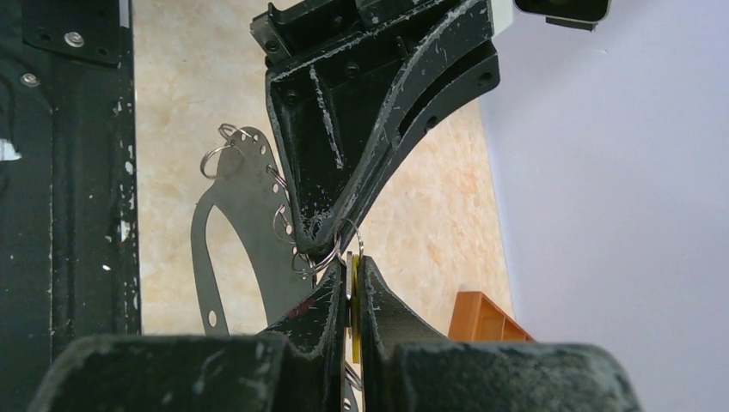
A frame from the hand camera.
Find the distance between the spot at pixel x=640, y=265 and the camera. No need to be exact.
It's about 66cm away.
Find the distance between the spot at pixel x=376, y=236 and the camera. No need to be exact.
It's about 56cm away.
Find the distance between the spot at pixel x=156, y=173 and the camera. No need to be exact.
It's about 37cm away.
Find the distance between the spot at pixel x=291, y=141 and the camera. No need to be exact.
It's about 16cm away.
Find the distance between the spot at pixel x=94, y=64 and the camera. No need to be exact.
It's about 34cm away.
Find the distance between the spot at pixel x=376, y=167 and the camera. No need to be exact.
It's about 16cm away.
